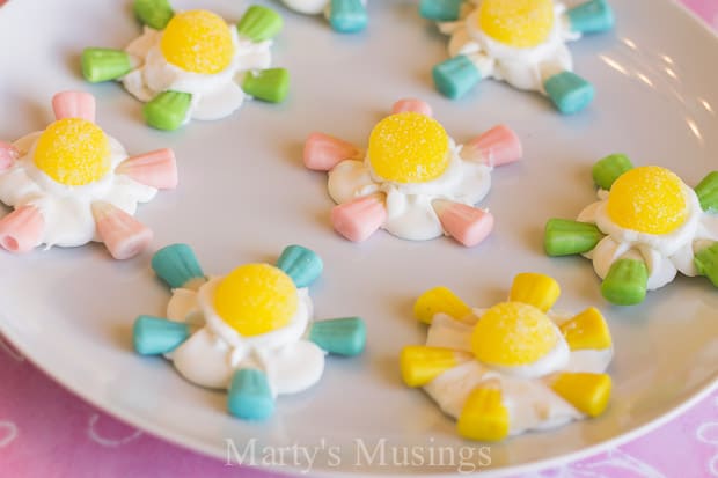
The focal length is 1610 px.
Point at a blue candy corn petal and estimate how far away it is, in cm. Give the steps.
Position in the image: (158, 335)
Edges: (132, 336), (189, 333)
Size in the image = √((189 - 132)² + (336 - 333)²) = 57 px
Physical size ≈ 1.4 cm
Distance from the camera = focal length · physical size / size in the image = 1610 · 1.4 / 57 = 39.5 cm
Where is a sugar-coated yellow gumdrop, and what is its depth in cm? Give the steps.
Position in the image: (513, 335)
Edges: (471, 339), (555, 330)
Size in the image = √((555 - 471)² + (339 - 330)²) = 84 px
Physical size ≈ 2.0 cm
Distance from the camera = focal length · physical size / size in the image = 1610 · 2.0 / 84 = 38.3 cm
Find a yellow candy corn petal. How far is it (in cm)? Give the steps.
Position in the image: (427, 362)
Edges: (401, 368), (468, 354)
Size in the image = √((468 - 401)² + (368 - 354)²) = 68 px
Physical size ≈ 1.7 cm
Distance from the camera = focal length · physical size / size in the image = 1610 · 1.7 / 68 = 40.2 cm
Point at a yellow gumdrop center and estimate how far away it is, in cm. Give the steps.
Position in the image: (256, 299)
Edges: (214, 301), (298, 298)
Size in the image = √((298 - 214)² + (301 - 298)²) = 84 px
Physical size ≈ 2.0 cm
Distance from the camera = focal length · physical size / size in the image = 1610 · 2.0 / 84 = 38.3 cm
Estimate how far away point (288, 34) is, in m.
0.494
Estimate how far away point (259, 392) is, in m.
0.379
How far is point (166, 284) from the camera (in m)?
0.413
